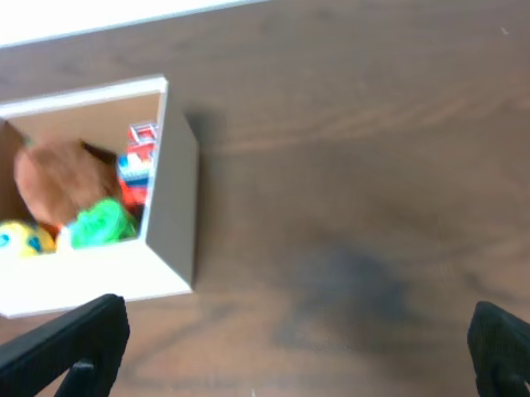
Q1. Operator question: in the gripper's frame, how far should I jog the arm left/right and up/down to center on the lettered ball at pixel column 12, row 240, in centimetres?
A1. 23.1 left and 8.2 down

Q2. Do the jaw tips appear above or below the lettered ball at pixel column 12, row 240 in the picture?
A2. below

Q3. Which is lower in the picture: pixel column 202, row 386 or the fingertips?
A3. pixel column 202, row 386

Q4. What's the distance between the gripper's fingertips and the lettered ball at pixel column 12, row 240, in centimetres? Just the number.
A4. 30.1

